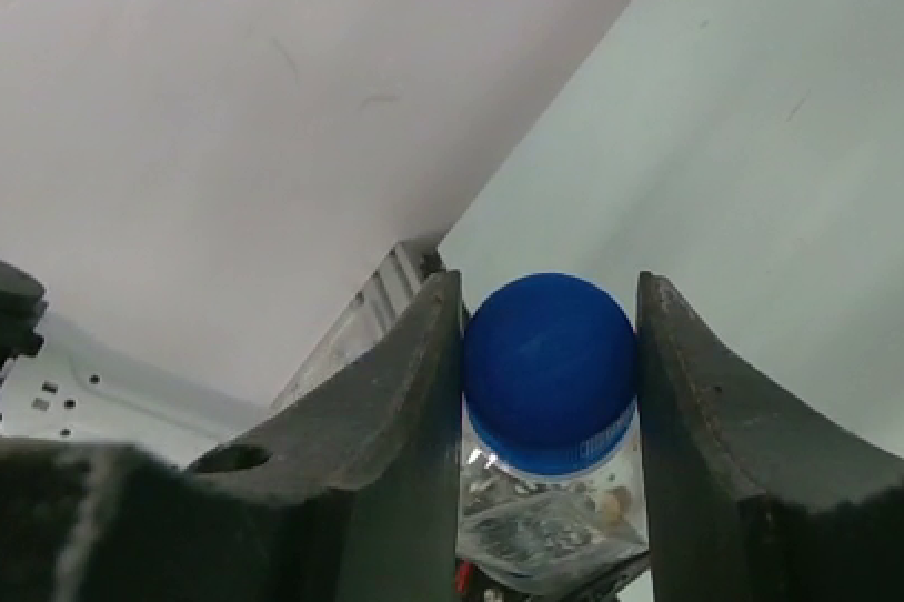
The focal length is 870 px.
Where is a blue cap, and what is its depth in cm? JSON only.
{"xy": [549, 340], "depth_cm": 13.2}
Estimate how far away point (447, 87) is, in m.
0.85
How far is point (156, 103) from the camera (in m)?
0.74
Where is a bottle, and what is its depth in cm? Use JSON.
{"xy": [556, 383], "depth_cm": 12.9}
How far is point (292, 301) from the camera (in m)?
0.90
